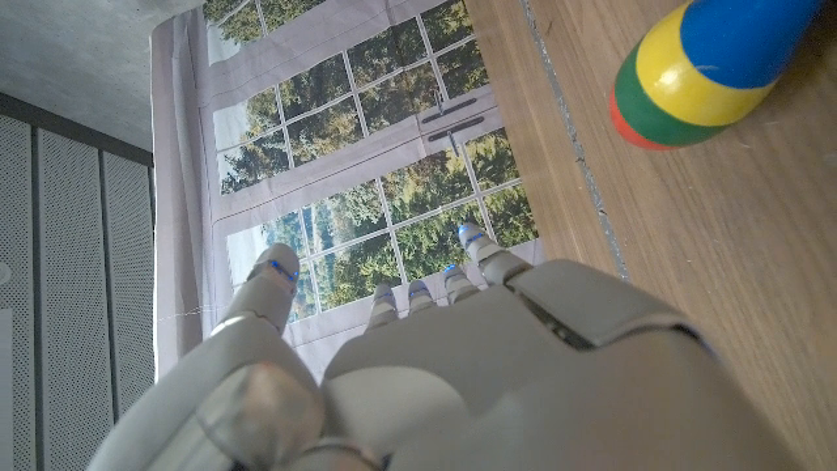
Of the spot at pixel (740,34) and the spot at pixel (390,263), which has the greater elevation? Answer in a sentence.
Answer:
It's the spot at pixel (390,263).
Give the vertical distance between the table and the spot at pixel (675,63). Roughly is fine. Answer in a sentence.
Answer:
It's 0.05m up.
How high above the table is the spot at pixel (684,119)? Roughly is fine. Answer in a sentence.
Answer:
Its height is 0.05m.
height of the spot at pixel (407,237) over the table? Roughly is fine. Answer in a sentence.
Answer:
It's 0.26m up.
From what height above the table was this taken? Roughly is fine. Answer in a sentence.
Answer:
The camera is at 0.16m.
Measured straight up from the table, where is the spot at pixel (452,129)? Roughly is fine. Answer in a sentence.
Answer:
It's 0.10m up.
